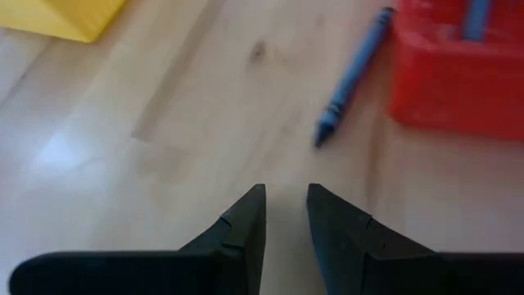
How far are the gripper fingertips from the red basket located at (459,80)? (in cm) 7.0
To point the jaws dead-on at the blue crayon located at (341,101), how much should they move horizontally and vertically in the gripper's frame? (in cm) right 2.5 / up 3.5
The bluish crayon located at (476,17), relative to the gripper: left side or right side? right
Along the direction of approach, how far does the bluish crayon located at (476,17) lie ahead of the tips? (in cm) 3.8
find the forward offset of the blue crayon located at (341,101) from the fingertips along the tool axis
(in cm) 2.6
